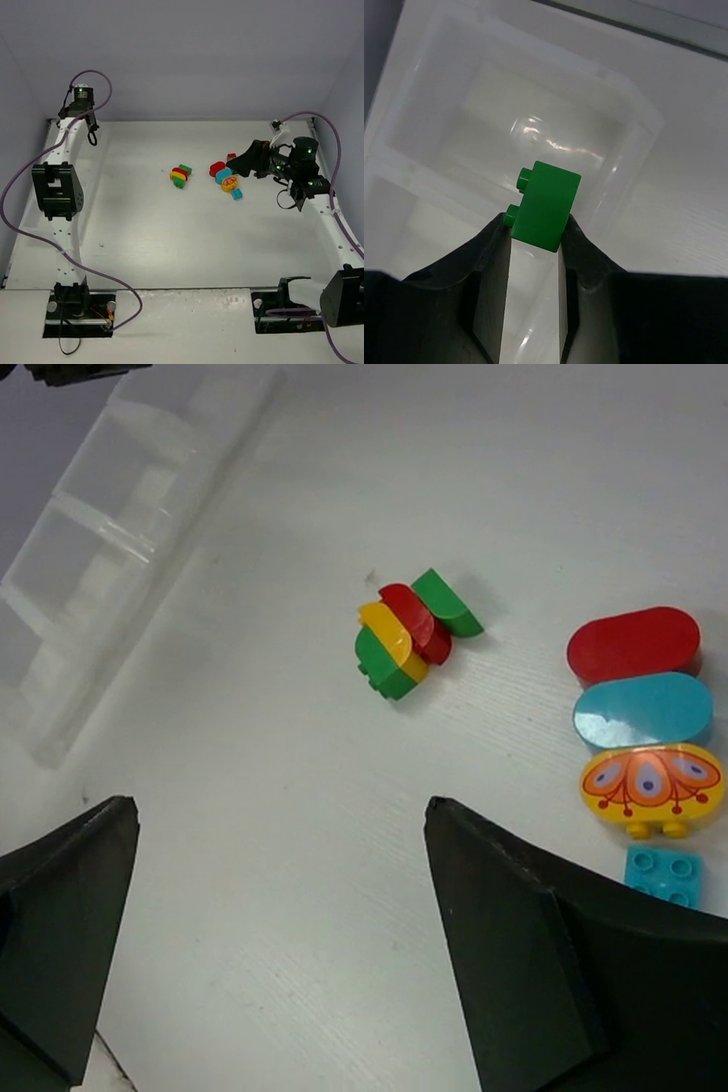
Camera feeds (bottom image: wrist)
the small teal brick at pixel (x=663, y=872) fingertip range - 24 centimeters.
